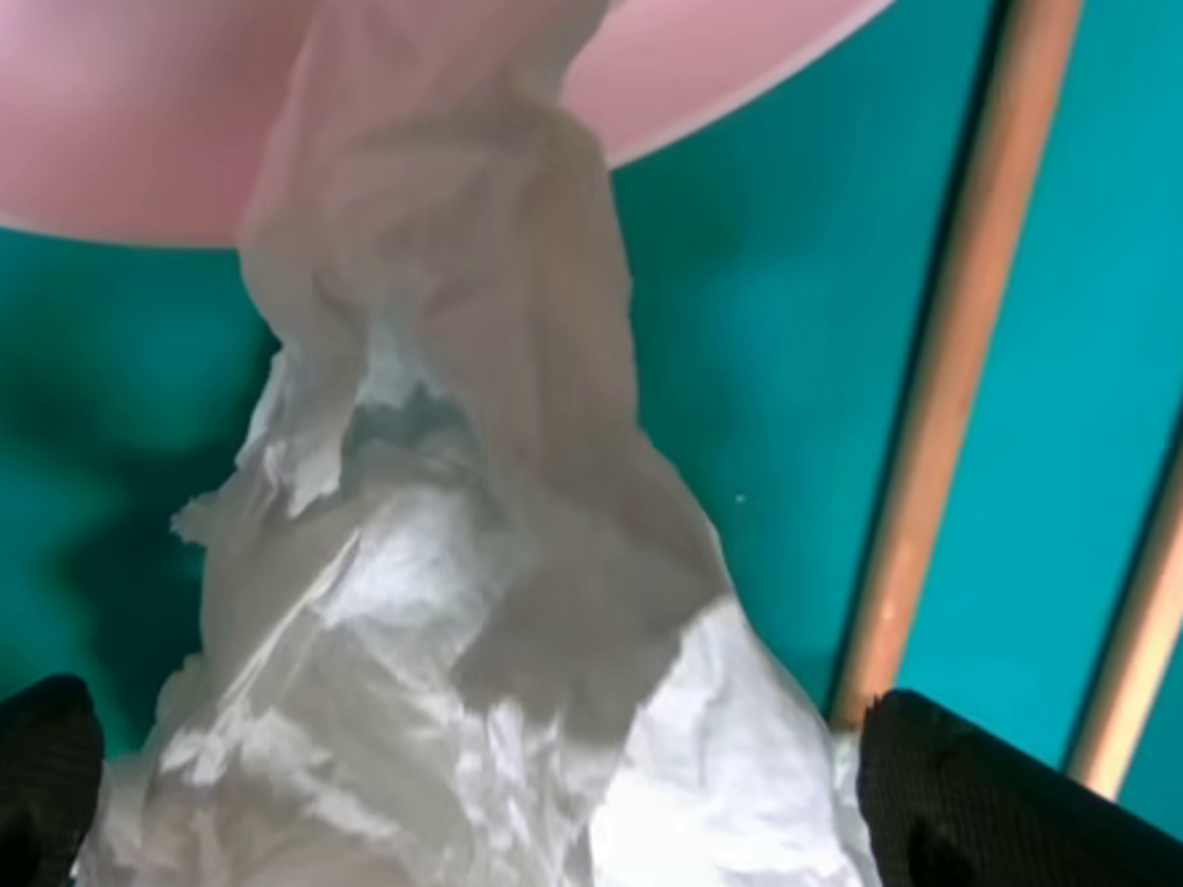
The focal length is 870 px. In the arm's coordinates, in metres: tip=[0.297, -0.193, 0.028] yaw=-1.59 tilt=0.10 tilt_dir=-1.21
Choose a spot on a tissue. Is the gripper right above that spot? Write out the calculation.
Tissue: at (459, 656)
Spot straight below the gripper: (476, 723)
Error right in the image ≈ -0.002 m
Error up in the image ≈ 0.010 m
Image right, in the arm's axes = (cos(yaw), sin(yaw)) = (cos(-1.59), sin(-1.59)) = (-0.019, -1.000)
Image up, in the arm's axes = (-sin(yaw), cos(yaw)) = (1.000, -0.019)
Move = error right × image right + error up × image up = -0.002 × (-0.019, -1.000) + 0.010 × (1.000, -0.019) = (0.010, 0.002) m
Target = tip + move = (0.297, -0.193) + (0.010, 0.002) = (0.307, -0.191) m
Length of the move = √(0.010² + 0.002²) = 0.010 m
Lined up (within 0.02 m)? 0.010 < 0.02, so yes
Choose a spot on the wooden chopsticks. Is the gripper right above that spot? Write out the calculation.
Wooden chopsticks: at (963, 366)
Spot straight below the gripper: (476, 723)
Error right in the image ≈ 0.065 m
Error up in the image ≈ 0.030 m
Image right, in the arm's axes = (cos(yaw), sin(yaw)) = (cos(-1.59), sin(-1.59)) = (-0.019, -1.000)
Image up, in the arm's axes = (-sin(yaw), cos(yaw)) = (1.000, -0.019)
Move = error right × image right + error up × image up = 0.065 × (-0.019, -1.000) + 0.030 × (1.000, -0.019) = (0.029, -0.066) m
Target = tip + move = (0.297, -0.193) + (0.029, -0.066) = (0.326, -0.259) m
Length of the move = √(0.029² + (-0.066)²) = 0.072 m
Lined up (within 0.02 m)? 0.072 ≥ 0.02, so no
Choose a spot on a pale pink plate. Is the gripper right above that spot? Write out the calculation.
Pale pink plate: at (33, 70)
Spot straight below the gripper: (476, 723)
Error right in the image ≈ -0.043 m
Error up in the image ≈ 0.066 m
Image right, in the arm's axes = (cos(yaw), sin(yaw)) = (cos(-1.59), sin(-1.59)) = (-0.019, -1.000)
Image up, in the arm's axes = (-sin(yaw), cos(yaw)) = (1.000, -0.019)
Move = error right × image right + error up × image up = -0.043 × (-0.019, -1.000) + 0.066 × (1.000, -0.019) = (0.067, 0.042) m
Target = tip + move = (0.297, -0.193) + (0.067, 0.042) = (0.364, -0.151) m
Length of the move = √(0.067² + 0.042²) = 0.079 m
Lined up (within 0.02 m)? 0.079 ≥ 0.02, so no
